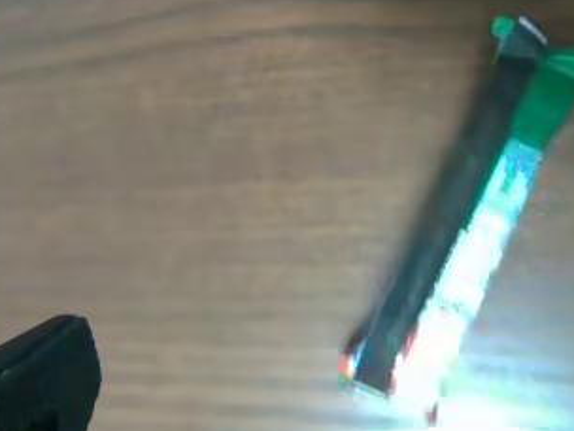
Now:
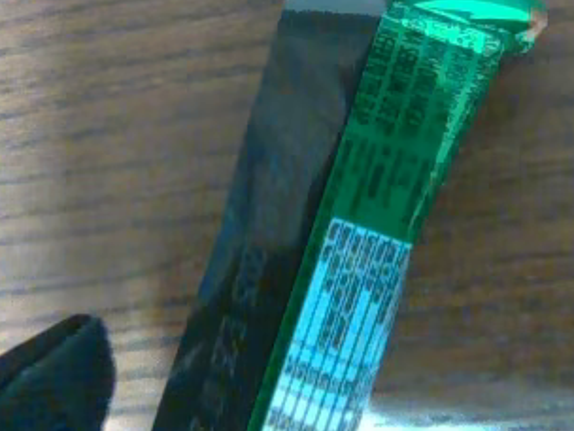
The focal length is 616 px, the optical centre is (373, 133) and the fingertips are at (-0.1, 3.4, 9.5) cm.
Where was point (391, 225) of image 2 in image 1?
[532, 146]
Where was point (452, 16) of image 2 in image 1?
[566, 62]
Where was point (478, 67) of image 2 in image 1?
[572, 86]
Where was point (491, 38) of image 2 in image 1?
out of view
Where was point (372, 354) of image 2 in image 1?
[517, 198]
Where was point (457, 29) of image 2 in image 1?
[567, 68]
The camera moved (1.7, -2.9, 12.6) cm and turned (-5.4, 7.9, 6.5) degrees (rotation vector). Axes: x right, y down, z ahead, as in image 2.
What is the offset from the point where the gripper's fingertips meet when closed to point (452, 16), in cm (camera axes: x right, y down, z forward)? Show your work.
In image 1: (566, 62)
Lens distortion: too large to triangulate
Estimated depth ≈ 8.1 cm
Right of the camera = (x − centre x) × depth ÷ focal length = (452 − 373) × 8.1 ÷ 616 = 1.0 cm
Down from the camera = (y − centre y) × depth ÷ focal length = (16 − 133) × 8.1 ÷ 616 = -1.5 cm
From the fingertips = (right, down, depth) − fingertips = (1.0, -1.5, 8.1) − (-0.1, 3.4, 9.5) = (1.1, -4.9, -1.4) cm
Is that point where the fingertips would close? no
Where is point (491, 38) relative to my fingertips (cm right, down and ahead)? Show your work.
In image 1: out of view, so can't triangulate
Estimated depth ≈ 8.3 cm
Right of the camera = (x − centre x) × depth ÷ focal length = (491 − 373) × 8.3 ÷ 616 = 1.6 cm
Down from the camera = (y − centre y) × depth ÷ focal length = (38 − 133) × 8.3 ÷ 616 = -1.3 cm
From the fingertips = (right, down, depth) − fingertips = (1.6, -1.3, 8.3) − (-0.1, 3.4, 9.5) = (1.7, -4.7, -1.2) cm
Is that point where the fingertips would close? no
